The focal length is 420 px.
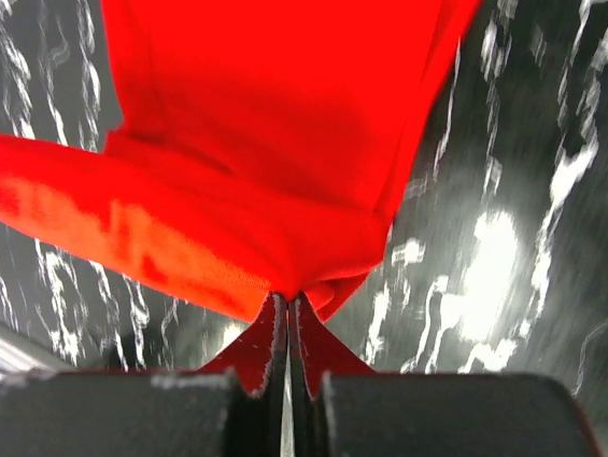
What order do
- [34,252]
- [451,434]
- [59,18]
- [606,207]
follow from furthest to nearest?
[34,252]
[59,18]
[606,207]
[451,434]

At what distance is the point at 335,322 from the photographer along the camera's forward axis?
0.334 metres

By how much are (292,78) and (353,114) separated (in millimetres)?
46

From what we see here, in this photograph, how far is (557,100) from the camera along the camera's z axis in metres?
0.225

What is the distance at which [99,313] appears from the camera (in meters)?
0.481

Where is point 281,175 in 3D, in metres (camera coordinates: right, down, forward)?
(-0.016, -0.037, 0.293)

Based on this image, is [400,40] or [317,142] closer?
[400,40]

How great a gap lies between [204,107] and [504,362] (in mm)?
272

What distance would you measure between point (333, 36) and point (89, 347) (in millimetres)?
470

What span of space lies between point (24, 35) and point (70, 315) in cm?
31.5

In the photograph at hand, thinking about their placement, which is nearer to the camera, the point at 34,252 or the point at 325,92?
the point at 325,92

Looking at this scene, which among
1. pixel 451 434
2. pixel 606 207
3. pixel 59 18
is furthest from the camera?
pixel 59 18

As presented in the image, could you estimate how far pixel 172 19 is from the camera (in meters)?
0.291

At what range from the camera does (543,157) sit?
0.236 metres

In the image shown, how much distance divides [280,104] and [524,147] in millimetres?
149

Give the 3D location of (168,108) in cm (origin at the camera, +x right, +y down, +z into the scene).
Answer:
(-10.3, -9.1, 32.0)

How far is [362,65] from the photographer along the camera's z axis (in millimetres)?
252

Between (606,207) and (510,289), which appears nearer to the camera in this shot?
(606,207)

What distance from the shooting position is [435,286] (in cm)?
28.7

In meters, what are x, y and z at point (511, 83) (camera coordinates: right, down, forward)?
(0.112, -0.078, 0.232)

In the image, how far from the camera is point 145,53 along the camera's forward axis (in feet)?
1.019

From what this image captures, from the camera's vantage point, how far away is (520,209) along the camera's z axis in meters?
0.249

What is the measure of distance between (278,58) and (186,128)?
9.2 centimetres
